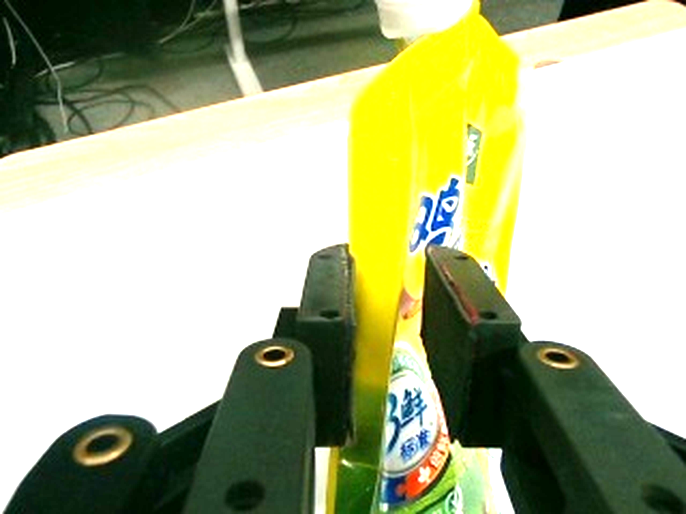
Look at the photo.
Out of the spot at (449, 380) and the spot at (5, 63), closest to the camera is the spot at (449, 380).
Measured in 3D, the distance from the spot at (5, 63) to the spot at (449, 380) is 172.6 cm.
